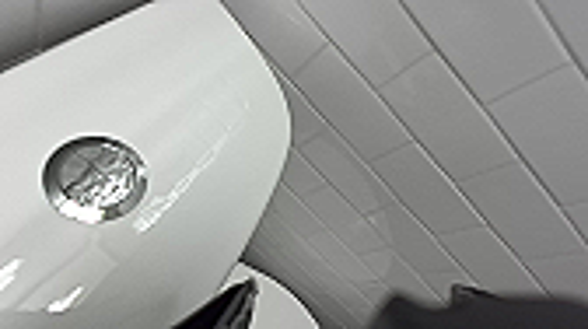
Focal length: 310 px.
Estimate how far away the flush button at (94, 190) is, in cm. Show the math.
Physical size ≈ 5.8 cm
Edges: (94, 138), (94, 222)
Size in the image = 222 - 138 = 84 px
Distance = focal length * physical size / size in the image = 310 * 5.8 / 84 = 21.4 cm
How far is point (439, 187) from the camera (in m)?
0.415
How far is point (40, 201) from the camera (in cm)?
18.6
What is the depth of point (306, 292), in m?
0.761
